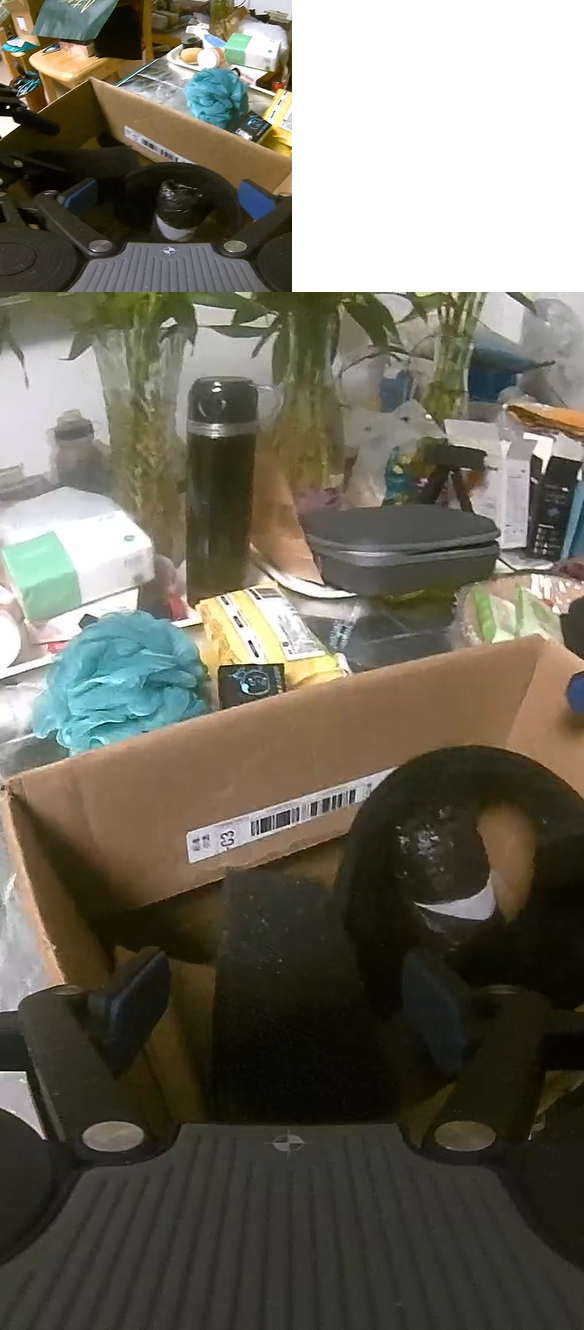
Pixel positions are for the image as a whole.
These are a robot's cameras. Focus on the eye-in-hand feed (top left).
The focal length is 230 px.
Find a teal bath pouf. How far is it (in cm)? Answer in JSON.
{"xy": [215, 97], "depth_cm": 38.4}
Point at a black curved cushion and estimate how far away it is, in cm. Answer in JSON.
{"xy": [181, 173], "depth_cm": 22.4}
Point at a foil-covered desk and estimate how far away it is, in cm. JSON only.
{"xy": [151, 79], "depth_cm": 57.7}
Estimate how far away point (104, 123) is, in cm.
30.5
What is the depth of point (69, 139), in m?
0.27
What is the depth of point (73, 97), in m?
0.26
